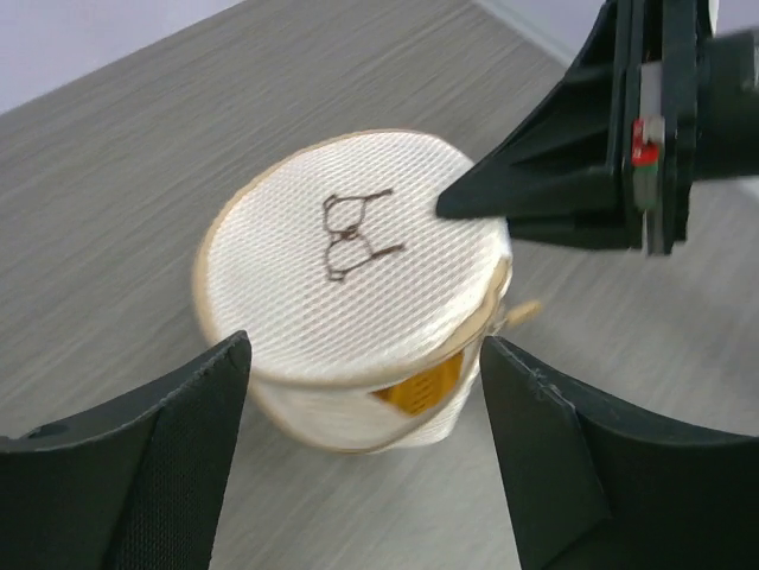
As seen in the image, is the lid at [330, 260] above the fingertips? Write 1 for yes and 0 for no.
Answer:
1
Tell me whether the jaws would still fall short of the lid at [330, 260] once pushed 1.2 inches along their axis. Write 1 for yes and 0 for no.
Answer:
1
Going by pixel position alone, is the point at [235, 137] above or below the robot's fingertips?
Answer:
above
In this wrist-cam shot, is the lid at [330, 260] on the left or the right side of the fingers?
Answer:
left
